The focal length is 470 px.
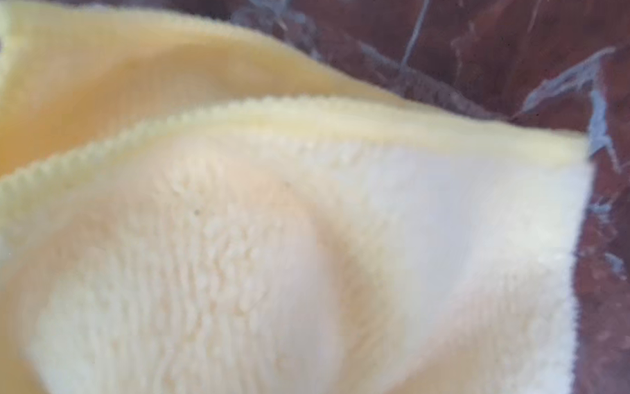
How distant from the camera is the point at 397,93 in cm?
14.9

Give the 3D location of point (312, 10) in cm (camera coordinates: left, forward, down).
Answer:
(0.2, 14.6, -5.3)

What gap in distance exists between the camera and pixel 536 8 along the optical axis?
0.152 meters

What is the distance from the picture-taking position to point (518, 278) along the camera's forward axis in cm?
10.8

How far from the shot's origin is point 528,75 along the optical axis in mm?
152

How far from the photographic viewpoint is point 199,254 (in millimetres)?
69

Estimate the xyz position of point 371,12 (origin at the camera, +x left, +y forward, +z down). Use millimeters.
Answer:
(-16, 147, -52)

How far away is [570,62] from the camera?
0.153 m

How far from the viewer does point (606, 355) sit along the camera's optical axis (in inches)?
6.20

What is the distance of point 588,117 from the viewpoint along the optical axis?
0.154 metres

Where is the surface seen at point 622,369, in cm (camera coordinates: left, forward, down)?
(-9.0, 15.8, 4.8)

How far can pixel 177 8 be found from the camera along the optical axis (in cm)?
14.2
